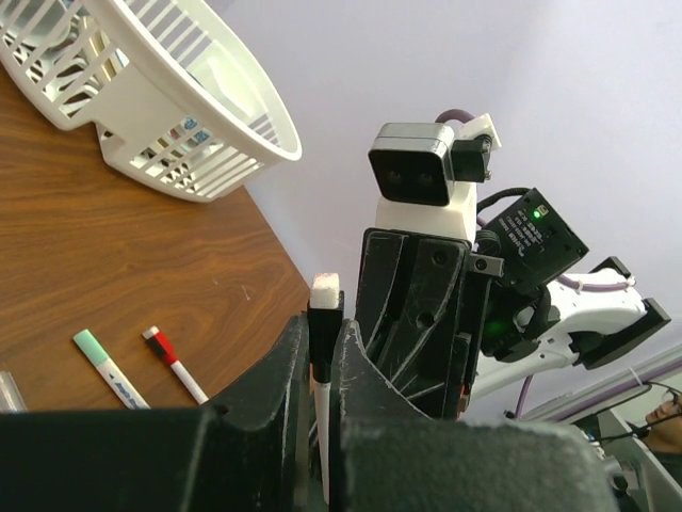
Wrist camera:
From where this photo was taken, how far away is the spot at pixel column 632, row 202 (cm)? Round it. Format: JSON
Answer:
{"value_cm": 69}
Quick one: the spot at pixel column 311, row 136 nearer the lens than the spot at pixel column 44, row 114? Format: JSON
Answer:
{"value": false}
please estimate depth for the spot at pixel column 178, row 386
Give it in cm. Round it. Format: JSON
Answer:
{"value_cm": 40}
Tell me the distance from the viewpoint to the spot at pixel column 254, row 174. Give it in cm. Round it. Format: JSON
Answer:
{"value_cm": 62}
I'd like the distance from the camera to the spot at pixel column 88, row 304. Give it in cm. Round it. Format: JSON
Answer:
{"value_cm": 36}
Is the spot at pixel column 440, row 67 less than 200 centimetres out from the lens? Format: JSON
Answer:
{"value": true}
Determine the distance from the spot at pixel column 254, row 174 to the spot at pixel column 311, row 136. Give it in cm. Round it. Format: JSON
Answer:
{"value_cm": 26}
